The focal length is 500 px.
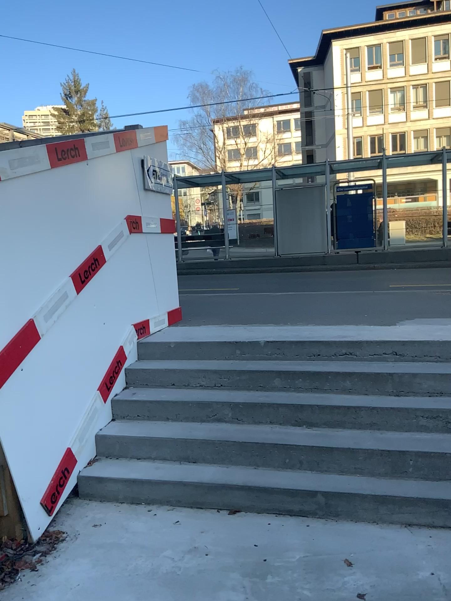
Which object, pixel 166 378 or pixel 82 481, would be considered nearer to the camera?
pixel 82 481

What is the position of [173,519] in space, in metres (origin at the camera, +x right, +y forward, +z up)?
(-0.30, 2.97, -1.34)

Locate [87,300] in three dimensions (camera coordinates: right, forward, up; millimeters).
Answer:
(-1005, 3652, -48)

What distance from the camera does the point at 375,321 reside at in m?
4.29

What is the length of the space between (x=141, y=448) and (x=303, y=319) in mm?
1943

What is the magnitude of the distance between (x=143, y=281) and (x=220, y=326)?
881 millimetres

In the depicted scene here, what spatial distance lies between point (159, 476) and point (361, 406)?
4.68 feet

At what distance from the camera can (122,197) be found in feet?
14.3

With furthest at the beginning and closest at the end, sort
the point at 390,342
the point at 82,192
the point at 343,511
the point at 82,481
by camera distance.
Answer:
the point at 390,342 → the point at 82,192 → the point at 82,481 → the point at 343,511

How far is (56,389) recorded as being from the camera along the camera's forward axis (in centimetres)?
320

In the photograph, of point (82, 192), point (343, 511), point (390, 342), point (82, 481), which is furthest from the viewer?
point (390, 342)

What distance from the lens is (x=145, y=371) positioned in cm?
404

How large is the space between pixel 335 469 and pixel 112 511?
1.41 meters

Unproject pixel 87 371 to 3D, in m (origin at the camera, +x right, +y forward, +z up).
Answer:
(-0.99, 3.61, -0.56)

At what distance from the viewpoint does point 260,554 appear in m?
2.61

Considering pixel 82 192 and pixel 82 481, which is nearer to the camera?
pixel 82 481

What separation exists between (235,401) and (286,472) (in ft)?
2.20

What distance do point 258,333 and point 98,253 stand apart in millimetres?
1483

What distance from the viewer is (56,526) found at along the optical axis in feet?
9.73

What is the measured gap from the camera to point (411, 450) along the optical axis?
122 inches

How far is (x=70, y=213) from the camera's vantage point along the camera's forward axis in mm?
3443

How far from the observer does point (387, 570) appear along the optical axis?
8.00ft
